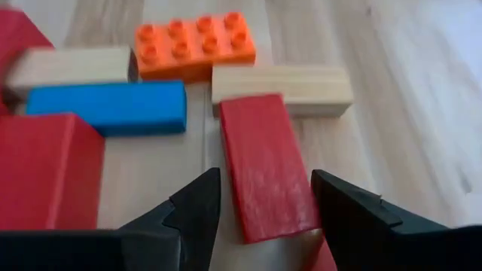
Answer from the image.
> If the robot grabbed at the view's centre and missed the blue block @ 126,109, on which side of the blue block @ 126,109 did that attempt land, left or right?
Right
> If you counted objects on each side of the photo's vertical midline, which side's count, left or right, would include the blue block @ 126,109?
Left
